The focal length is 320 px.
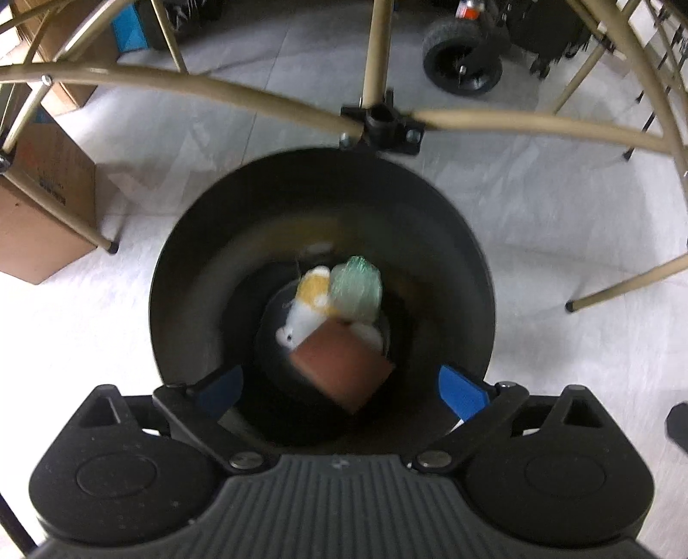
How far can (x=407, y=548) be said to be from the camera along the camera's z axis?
0.037 metres

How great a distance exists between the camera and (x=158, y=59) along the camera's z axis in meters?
0.583

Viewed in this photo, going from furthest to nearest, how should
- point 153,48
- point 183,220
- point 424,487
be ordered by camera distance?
point 153,48 → point 183,220 → point 424,487

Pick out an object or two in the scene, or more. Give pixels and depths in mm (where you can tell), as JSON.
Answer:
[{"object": "black wheeled cart", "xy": [462, 56], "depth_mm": 477}, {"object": "pale green wad", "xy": [356, 288]}, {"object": "blurred brown block", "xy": [341, 366]}, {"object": "black round trash bin", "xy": [193, 275], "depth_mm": 215}]

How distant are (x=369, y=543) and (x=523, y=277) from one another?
1.787ft

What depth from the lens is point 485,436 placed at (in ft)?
0.220

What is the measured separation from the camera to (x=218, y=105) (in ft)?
1.778

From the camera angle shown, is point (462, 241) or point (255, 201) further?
point (255, 201)

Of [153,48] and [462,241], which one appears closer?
[462,241]

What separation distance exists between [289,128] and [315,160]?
383 mm

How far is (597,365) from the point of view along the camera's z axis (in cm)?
45.7

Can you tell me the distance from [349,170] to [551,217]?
502 mm

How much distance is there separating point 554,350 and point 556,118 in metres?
0.453

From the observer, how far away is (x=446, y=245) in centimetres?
22.6

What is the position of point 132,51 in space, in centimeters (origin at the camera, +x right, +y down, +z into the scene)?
(-62.3, -69.4, 59.7)

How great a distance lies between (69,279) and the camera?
44.3 cm

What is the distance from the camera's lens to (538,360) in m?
0.455

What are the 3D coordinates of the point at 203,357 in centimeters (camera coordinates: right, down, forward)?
(-10.8, 5.4, 22.8)
